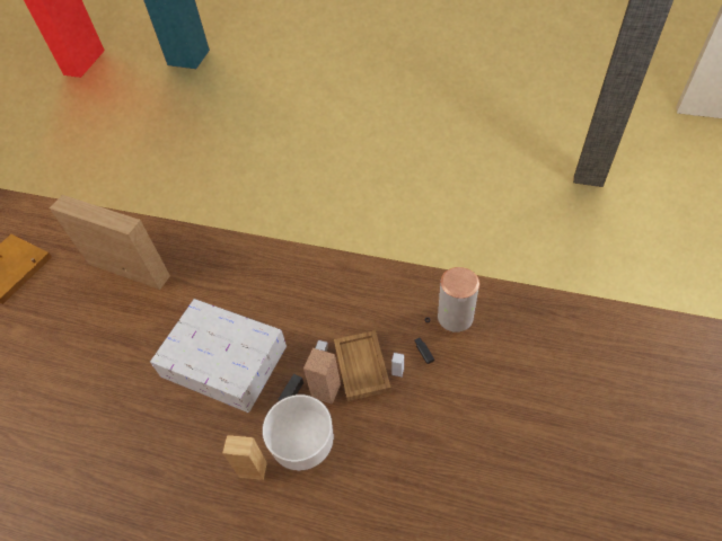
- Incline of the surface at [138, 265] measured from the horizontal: 90°
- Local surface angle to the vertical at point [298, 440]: 90°
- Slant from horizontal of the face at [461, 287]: 1°
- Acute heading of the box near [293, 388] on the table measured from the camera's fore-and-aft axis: 31°
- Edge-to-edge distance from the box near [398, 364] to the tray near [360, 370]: 1.0 cm
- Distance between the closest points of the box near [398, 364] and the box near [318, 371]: 9.3 cm
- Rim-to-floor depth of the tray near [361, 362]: 0.8 cm
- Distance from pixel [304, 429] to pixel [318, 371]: 12.7 cm
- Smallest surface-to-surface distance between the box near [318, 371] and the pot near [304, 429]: 1.8 cm
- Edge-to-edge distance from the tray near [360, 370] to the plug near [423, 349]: 6.6 cm
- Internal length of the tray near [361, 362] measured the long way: 10.0 cm
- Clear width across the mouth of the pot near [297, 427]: 10.7 cm
